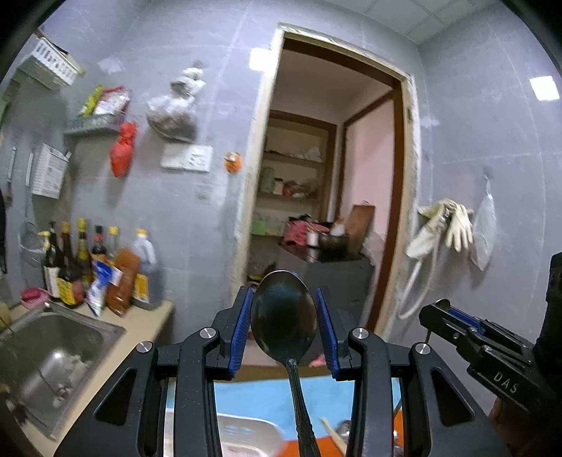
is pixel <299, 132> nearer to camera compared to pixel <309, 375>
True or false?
False
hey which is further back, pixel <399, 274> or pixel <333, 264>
Pixel <333, 264>
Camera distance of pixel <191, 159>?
~638 mm
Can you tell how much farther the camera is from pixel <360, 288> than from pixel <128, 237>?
~682 mm
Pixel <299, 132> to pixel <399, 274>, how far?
~1771 mm
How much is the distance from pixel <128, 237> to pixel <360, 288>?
~1296 mm
